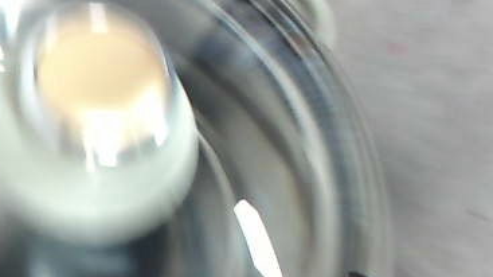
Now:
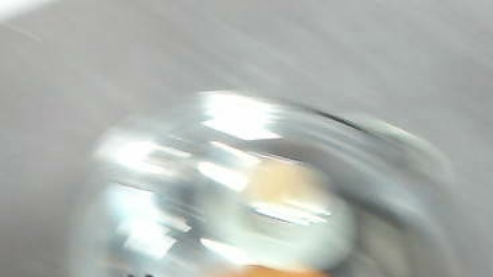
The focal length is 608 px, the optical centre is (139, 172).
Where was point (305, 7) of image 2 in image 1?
out of view
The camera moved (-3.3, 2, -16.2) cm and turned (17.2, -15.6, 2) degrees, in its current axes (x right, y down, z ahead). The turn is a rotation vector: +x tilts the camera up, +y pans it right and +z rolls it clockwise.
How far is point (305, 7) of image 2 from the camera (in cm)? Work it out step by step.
Match in image 1: out of view, so can't triangulate
Depth ≈ 72.6 cm
